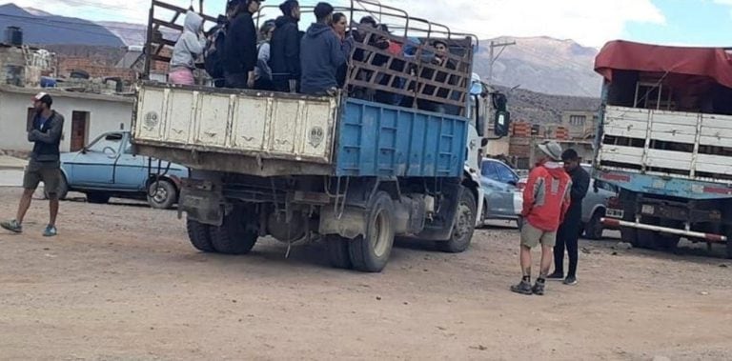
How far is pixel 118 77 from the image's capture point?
150ft

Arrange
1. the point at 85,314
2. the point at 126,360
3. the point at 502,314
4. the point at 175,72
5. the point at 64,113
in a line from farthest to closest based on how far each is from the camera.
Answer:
1. the point at 64,113
2. the point at 175,72
3. the point at 502,314
4. the point at 85,314
5. the point at 126,360

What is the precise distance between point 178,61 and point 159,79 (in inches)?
22.6

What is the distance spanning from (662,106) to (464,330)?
1009 centimetres

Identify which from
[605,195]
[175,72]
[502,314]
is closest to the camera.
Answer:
[502,314]

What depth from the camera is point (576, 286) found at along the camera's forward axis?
480 inches

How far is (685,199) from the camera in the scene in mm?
16031

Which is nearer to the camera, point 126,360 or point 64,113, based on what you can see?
point 126,360

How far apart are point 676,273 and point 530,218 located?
4.21 meters

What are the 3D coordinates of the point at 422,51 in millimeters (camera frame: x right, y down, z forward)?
(677, -1535, 12305)

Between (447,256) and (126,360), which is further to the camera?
(447,256)

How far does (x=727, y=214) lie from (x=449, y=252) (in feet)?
14.8

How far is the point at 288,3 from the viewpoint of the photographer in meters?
11.4

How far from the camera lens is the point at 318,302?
9445 mm

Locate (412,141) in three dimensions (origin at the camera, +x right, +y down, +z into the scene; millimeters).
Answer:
(541, -458, 12078)

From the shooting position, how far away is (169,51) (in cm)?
1251

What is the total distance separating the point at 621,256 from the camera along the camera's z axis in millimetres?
16203

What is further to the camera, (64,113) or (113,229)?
(64,113)

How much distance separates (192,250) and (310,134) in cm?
330

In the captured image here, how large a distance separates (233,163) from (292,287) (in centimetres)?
142

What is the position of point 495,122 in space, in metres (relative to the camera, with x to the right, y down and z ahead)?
(1.98, -0.89, 15.84)

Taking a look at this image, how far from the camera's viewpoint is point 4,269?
10.1 metres

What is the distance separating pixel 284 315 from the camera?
28.4ft
